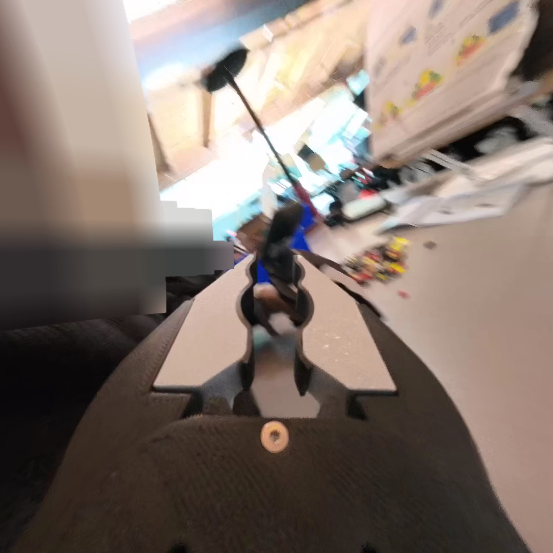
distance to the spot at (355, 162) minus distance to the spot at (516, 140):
88.4 centimeters
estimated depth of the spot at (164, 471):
4.5 centimeters
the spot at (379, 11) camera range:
48.6 centimeters
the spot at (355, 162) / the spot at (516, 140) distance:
122.5 centimeters
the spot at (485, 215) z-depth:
35.8 centimeters
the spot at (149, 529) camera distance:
3.8 centimeters
